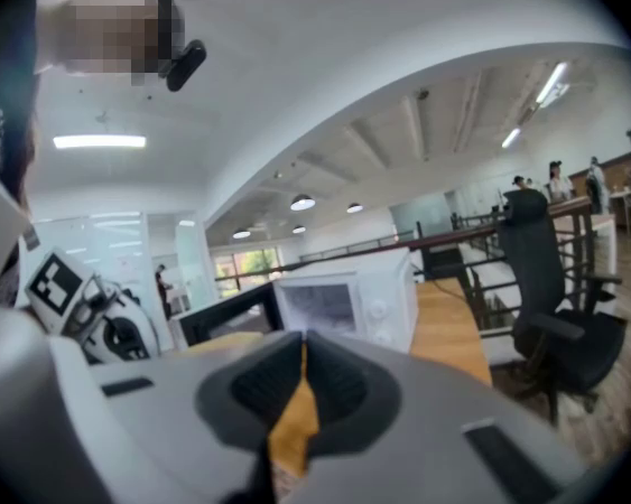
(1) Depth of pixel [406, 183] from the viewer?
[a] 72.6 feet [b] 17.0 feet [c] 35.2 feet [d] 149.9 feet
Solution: b
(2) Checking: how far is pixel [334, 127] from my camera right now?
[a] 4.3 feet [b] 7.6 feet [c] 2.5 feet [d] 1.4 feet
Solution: a
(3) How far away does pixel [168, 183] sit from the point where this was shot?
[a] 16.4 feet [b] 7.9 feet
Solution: b
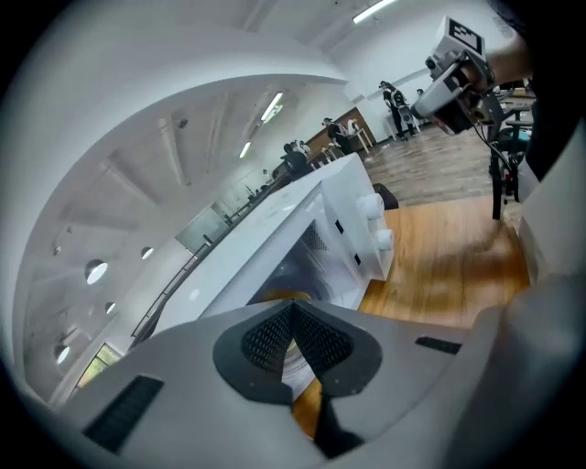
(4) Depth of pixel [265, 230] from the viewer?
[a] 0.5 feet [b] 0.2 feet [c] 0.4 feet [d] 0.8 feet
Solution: a
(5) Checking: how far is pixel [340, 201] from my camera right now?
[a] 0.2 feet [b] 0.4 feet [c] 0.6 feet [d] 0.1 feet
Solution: c
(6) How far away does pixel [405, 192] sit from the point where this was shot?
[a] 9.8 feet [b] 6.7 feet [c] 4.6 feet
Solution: c
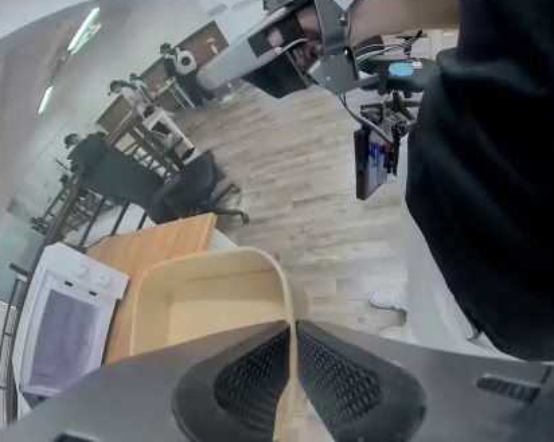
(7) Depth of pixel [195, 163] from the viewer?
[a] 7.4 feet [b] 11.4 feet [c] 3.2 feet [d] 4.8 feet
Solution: d
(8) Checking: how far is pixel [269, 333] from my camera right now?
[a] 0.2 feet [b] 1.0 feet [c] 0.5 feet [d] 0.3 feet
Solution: d
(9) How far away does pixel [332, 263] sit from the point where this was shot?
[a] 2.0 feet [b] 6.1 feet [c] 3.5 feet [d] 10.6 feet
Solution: c
